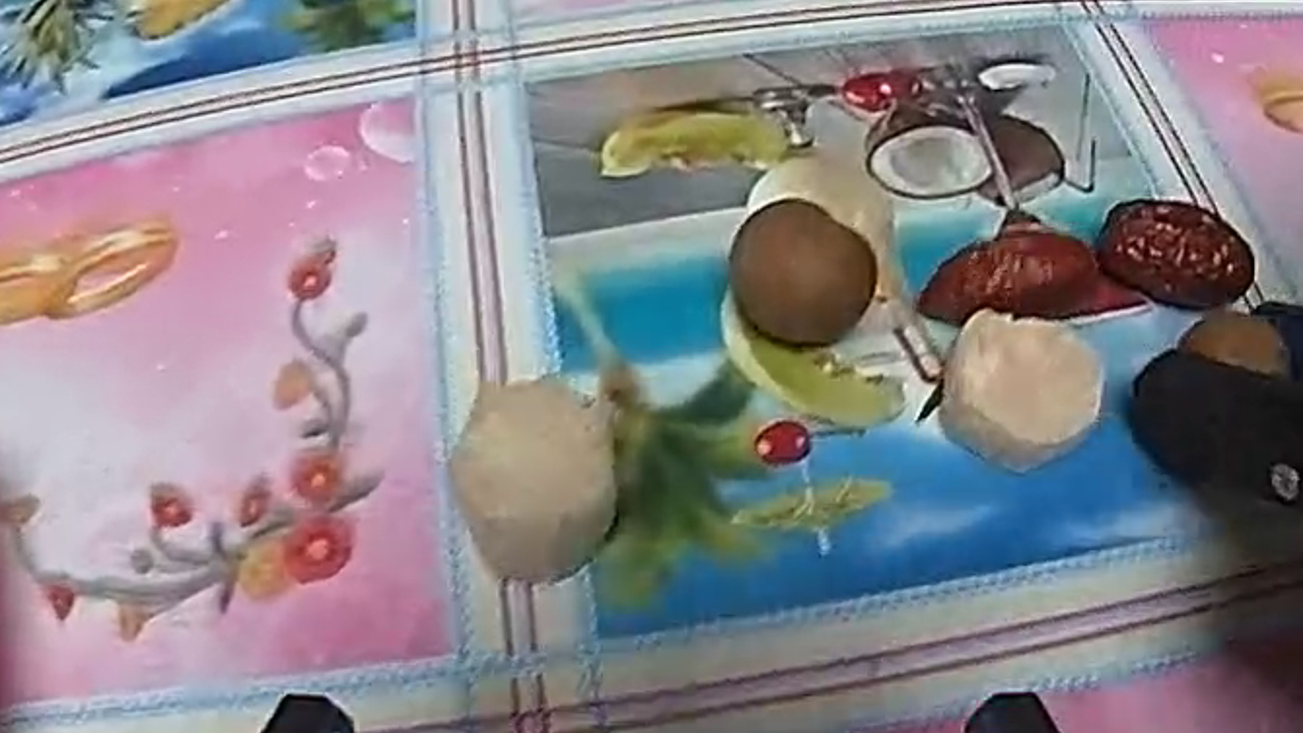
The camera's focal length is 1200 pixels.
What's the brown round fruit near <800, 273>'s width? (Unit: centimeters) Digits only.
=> 2.5
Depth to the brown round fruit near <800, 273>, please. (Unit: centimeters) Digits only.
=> 19.5
